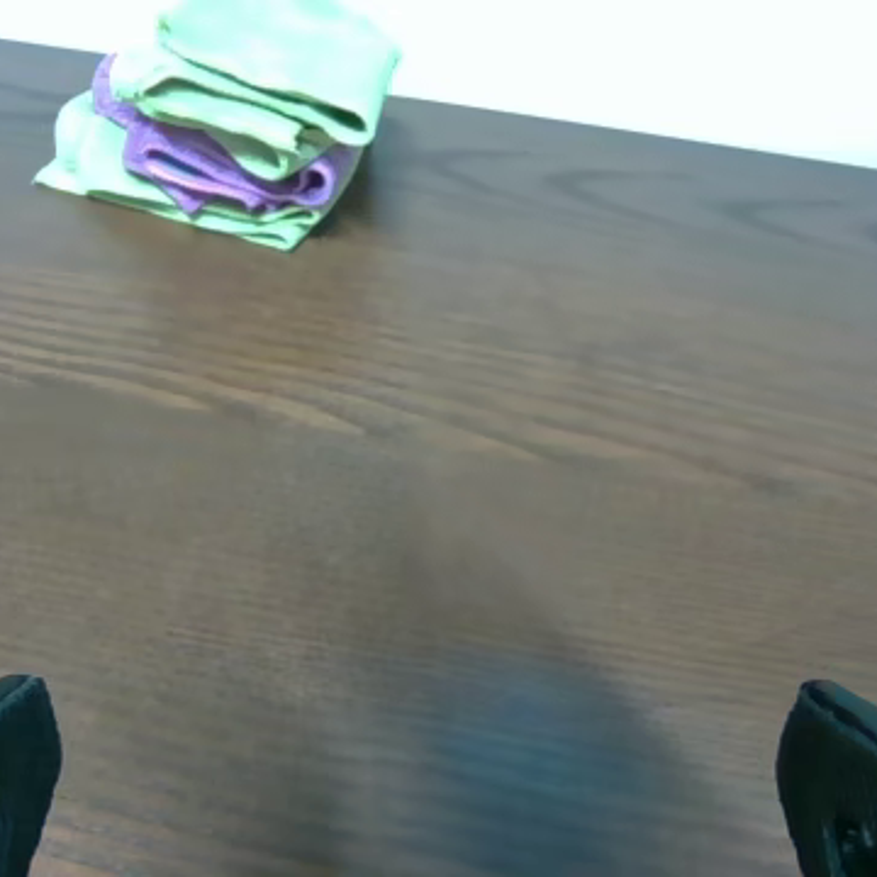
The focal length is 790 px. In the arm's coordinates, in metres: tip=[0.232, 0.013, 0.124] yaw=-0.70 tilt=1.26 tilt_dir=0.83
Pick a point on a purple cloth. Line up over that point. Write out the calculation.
Purple cloth: pixel (208, 166)
Going straight down, the gripper lands: below the image
Error right in the image ≈ -0.089 m
Error up in the image ≈ 0.325 m
Image right, in the arm's axes = (cos(yaw), sin(yaw)) = (cos(-0.70), sin(-0.70)) = (0.765, -0.644)
Image up, in the arm's axes = (-sin(yaw), cos(yaw)) = (0.644, 0.765)
Move = error right × image right + error up × image up = -0.089 × (0.765, -0.644) + 0.325 × (0.644, 0.765) = (0.141, 0.306) m
New position = tip + move = (0.232, 0.013) + (0.141, 0.306) = (0.373, 0.319) m
Distance to move = √(0.141² + 0.306²) = 0.337 m
Already lined up (within 0.02 m)? 0.337 ≥ 0.02, so no
